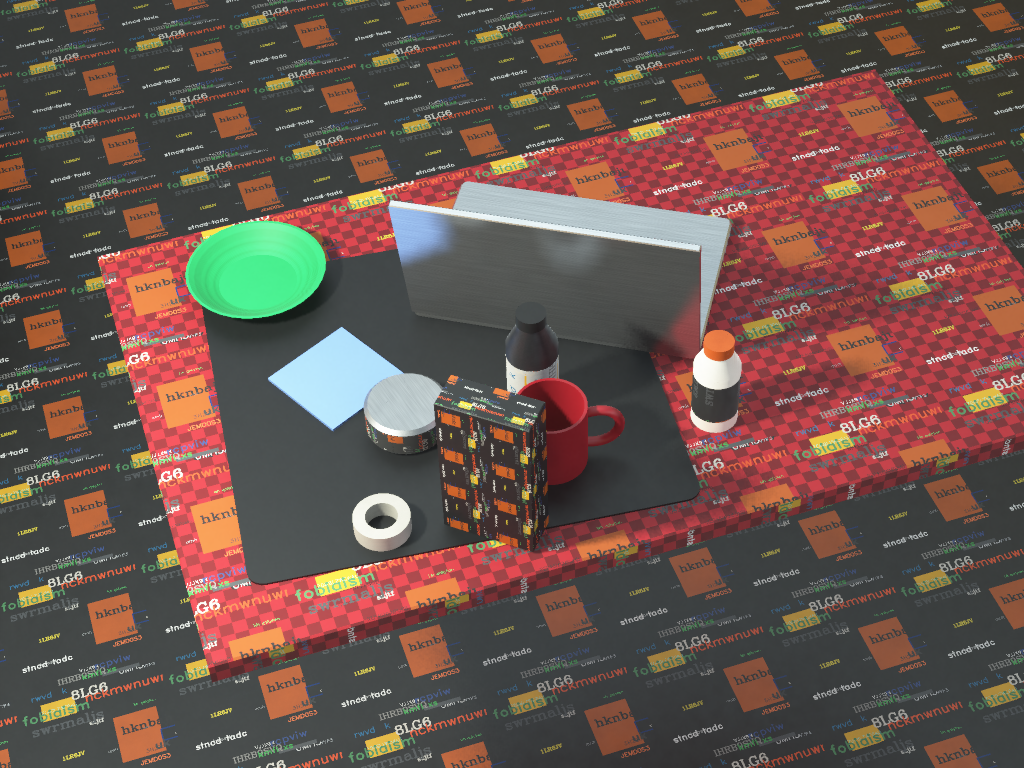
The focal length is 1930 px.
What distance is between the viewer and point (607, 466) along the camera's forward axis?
6.250ft

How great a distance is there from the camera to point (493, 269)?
6.361ft

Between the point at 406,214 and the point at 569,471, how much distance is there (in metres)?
0.298

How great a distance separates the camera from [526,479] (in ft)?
5.765

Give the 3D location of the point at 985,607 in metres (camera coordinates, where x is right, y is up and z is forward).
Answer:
(0.656, -0.310, 2.671)

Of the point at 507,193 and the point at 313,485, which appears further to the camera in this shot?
the point at 507,193

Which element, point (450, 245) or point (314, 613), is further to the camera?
point (450, 245)

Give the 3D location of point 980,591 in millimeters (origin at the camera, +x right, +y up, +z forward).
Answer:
(654, -290, 2690)

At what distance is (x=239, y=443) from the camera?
1939mm

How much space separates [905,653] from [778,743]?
0.231 m

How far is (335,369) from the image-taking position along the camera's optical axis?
2.000 metres

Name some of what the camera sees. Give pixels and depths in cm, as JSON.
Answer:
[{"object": "mug", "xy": [572, 419], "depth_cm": 191.2}]

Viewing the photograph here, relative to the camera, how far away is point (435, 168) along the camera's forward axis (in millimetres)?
3327

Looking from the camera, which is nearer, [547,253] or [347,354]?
[547,253]

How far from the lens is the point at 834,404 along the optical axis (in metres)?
1.955

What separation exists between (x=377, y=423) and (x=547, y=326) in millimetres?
195

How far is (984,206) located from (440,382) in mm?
1535

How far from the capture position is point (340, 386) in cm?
198.4
